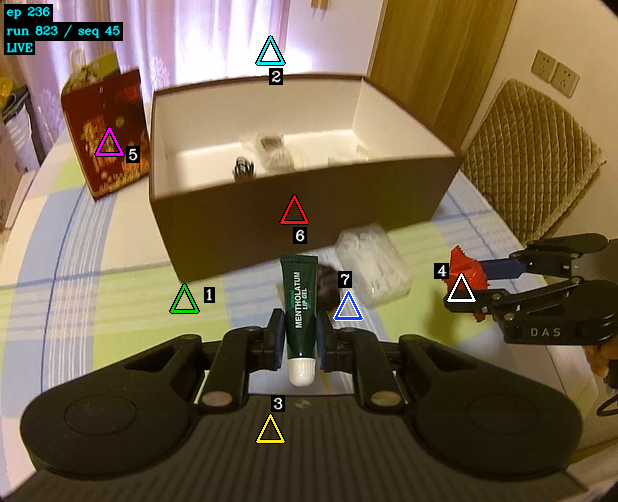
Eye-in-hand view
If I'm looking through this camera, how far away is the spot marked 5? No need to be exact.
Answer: Around 0.28 m.
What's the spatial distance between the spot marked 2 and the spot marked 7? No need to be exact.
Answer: Around 1.40 m.
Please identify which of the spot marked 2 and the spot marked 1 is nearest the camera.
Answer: The spot marked 1.
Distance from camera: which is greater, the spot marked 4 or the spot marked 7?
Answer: The spot marked 7.
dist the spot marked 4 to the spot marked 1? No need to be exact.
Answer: Around 0.25 m.
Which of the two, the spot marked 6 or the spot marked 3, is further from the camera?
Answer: The spot marked 6.
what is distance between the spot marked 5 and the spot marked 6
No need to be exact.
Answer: Around 0.25 m.
